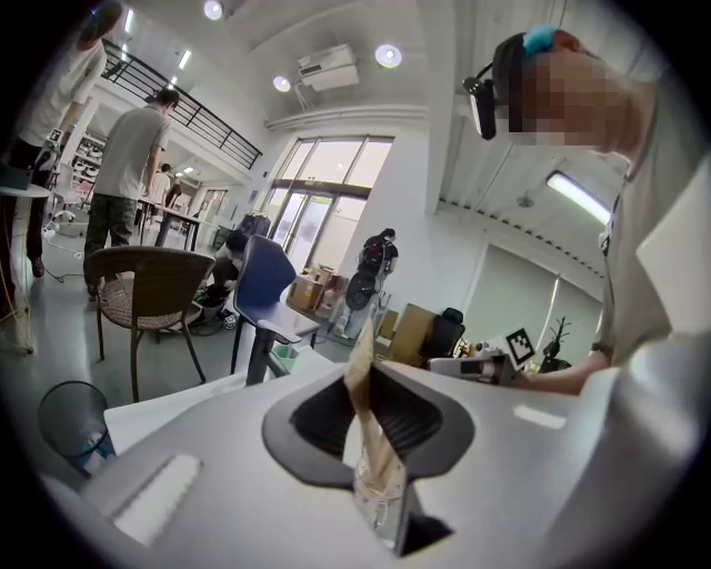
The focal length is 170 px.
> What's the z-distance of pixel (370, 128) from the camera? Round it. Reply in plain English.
11 feet.
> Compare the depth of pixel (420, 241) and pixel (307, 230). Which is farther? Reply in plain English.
That's pixel (307, 230).
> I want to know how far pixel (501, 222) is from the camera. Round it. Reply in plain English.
I'd estimate 8 feet.
